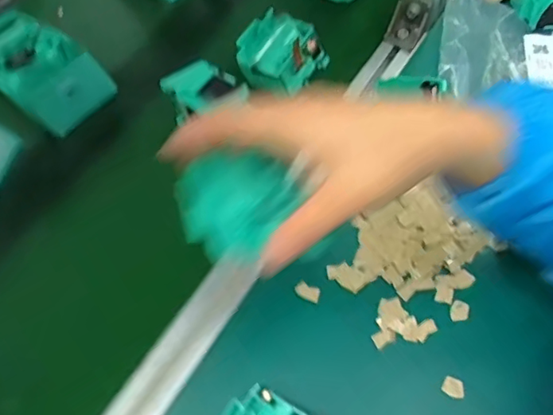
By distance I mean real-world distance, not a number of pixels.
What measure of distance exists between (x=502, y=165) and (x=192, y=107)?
29.4 cm

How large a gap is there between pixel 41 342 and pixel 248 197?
0.325 m

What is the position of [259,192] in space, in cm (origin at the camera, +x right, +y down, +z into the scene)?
(-0.9, -0.9, 33.3)

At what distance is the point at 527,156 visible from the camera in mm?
328

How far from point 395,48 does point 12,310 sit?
458 mm

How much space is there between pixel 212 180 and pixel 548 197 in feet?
0.668

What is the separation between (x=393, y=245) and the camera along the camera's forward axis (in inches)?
20.16

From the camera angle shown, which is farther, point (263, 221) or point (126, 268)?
point (126, 268)

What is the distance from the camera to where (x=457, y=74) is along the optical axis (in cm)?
55.4

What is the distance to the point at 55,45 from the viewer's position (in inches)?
25.02

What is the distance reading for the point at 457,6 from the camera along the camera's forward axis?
59.6 cm

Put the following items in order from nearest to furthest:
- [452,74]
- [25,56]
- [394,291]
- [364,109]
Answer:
[364,109] → [394,291] → [452,74] → [25,56]

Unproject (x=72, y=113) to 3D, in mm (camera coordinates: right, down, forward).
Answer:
(-197, -92, 593)

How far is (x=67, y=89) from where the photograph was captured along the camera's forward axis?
23.74 inches

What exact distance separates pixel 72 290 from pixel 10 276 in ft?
0.179

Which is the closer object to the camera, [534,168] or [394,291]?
[534,168]

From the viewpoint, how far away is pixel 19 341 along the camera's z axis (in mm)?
553

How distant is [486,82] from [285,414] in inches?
14.23

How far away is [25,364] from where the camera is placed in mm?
548

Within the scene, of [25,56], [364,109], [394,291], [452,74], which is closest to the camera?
[364,109]

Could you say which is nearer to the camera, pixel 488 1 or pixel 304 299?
pixel 304 299

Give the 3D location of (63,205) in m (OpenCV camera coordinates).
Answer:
(-0.207, -0.003, 0.597)

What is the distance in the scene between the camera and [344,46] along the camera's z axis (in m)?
0.700
